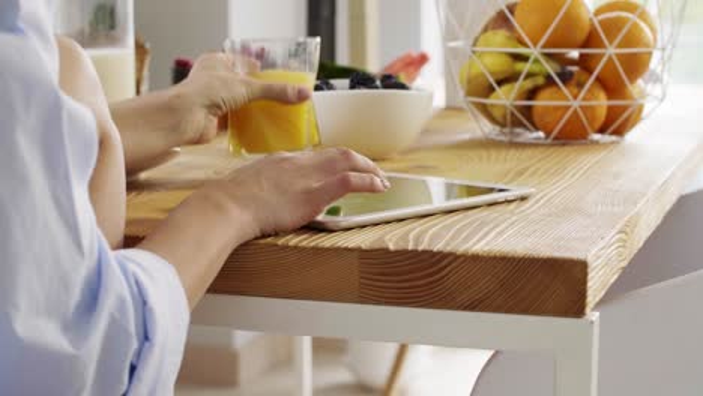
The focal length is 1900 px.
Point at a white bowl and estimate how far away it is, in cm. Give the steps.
Pixel: (371, 119)
Endpoints: (317, 119), (428, 119)
Apparent size = 428 - 317 = 111 px
Physical size ≈ 12.2 cm
Distance from the camera = focal length × physical size / apparent size = 1900 × 12.2 / 111 = 208.8 cm
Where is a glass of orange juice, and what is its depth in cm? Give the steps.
Pixel: (269, 113)
Endpoints: (268, 152), (281, 39)
Apparent size = √((281 - 268)² + (152 - 39)²) = 114 px
Physical size ≈ 12.1 cm
Distance from the camera = focal length × physical size / apparent size = 1900 × 12.1 / 114 = 201.7 cm
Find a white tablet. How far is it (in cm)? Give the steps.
Pixel: (413, 201)
Endpoints: (310, 224), (532, 189)
Apparent size = √((532 - 310)² + (224 - 189)²) = 225 px
Physical size ≈ 20.7 cm
Distance from the camera = focal length × physical size / apparent size = 1900 × 20.7 / 225 = 174.8 cm
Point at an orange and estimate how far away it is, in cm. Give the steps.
Pixel: (628, 41)
Endpoints: (609, 89), (628, 14)
Apparent size = √((628 - 609)² + (89 - 14)²) = 77 px
Physical size ≈ 8.9 cm
Distance from the camera = focal length × physical size / apparent size = 1900 × 8.9 / 77 = 219.6 cm
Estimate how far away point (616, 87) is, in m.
2.206
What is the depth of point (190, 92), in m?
1.957
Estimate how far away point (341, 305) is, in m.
1.585
